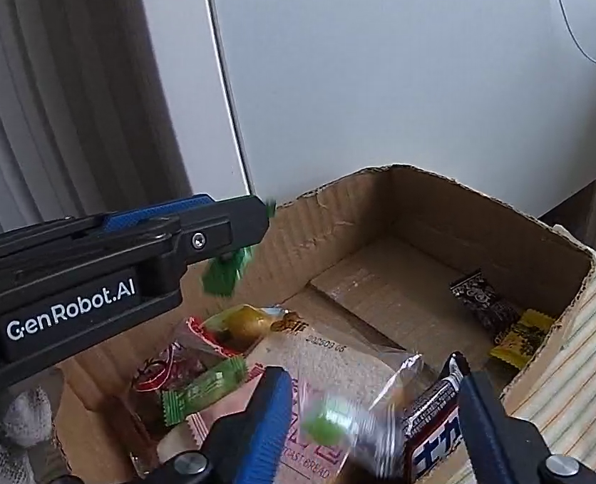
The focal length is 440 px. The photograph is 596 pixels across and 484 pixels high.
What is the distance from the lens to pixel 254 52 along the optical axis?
0.256 metres

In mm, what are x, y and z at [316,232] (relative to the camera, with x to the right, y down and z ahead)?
(12, -6, 292)

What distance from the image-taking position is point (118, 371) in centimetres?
23.0

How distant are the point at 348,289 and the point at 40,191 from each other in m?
0.282

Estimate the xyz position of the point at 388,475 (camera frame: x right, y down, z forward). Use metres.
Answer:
(0.033, 0.091, 0.151)

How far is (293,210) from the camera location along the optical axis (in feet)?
0.911

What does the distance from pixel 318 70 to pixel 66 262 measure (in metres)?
0.240

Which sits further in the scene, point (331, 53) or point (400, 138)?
point (400, 138)

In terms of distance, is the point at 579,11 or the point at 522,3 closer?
the point at 522,3

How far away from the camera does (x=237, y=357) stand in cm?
20.9

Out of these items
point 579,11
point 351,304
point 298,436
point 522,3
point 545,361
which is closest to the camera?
point 298,436

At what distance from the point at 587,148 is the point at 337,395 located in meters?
0.568

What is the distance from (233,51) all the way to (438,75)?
0.595ft

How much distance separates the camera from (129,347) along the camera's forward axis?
23.3cm

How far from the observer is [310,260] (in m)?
0.295

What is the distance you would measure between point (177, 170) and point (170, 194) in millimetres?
145

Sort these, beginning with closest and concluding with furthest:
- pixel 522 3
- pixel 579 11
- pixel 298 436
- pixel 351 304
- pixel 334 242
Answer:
pixel 298 436 → pixel 351 304 → pixel 334 242 → pixel 522 3 → pixel 579 11

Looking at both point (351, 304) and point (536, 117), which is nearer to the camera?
point (351, 304)

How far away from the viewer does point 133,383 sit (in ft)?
0.691

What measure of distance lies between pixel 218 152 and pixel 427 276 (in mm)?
157

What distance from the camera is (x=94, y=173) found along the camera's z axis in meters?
0.361

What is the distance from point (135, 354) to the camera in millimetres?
236

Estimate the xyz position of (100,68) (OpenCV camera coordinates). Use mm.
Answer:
(-169, -143, 320)
